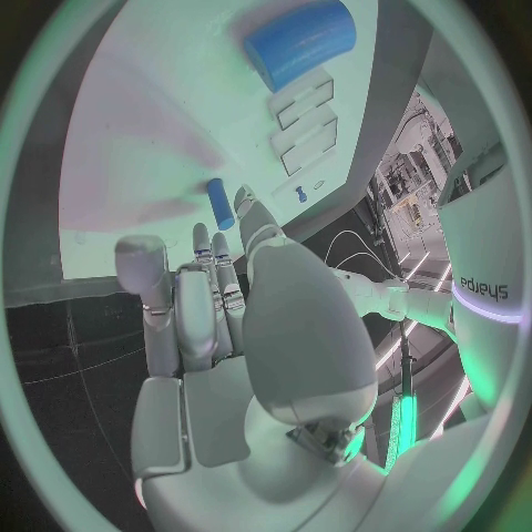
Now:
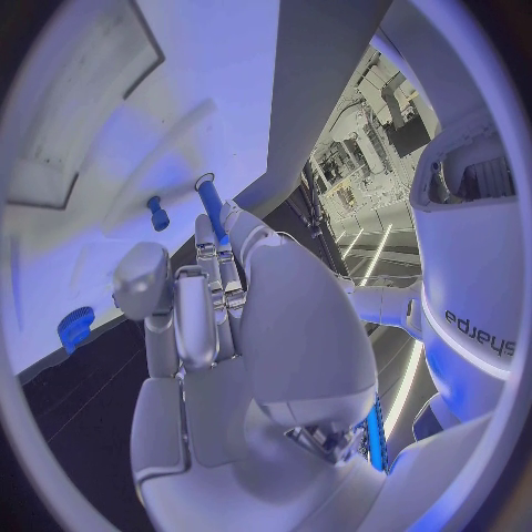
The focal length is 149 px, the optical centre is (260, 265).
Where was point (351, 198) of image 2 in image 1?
[418, 217]
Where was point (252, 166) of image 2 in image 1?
[338, 179]
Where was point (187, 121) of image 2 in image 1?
[322, 156]
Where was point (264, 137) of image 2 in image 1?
[347, 163]
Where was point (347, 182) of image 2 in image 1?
[413, 198]
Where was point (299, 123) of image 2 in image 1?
[367, 154]
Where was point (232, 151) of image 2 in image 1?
[332, 170]
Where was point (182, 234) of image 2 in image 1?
[290, 215]
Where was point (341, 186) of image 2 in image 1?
[408, 202]
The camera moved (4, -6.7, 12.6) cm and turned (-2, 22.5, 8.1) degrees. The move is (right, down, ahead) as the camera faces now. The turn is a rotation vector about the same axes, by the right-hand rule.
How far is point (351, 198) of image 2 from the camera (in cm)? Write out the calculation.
Match in image 1: (418, 217)
Lens distortion: too large to triangulate
Depth by eye ≈ 283.5 cm
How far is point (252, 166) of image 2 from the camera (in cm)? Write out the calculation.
Match in image 1: (338, 179)
Lens distortion: too large to triangulate
Depth by eye ≈ 18.4 cm
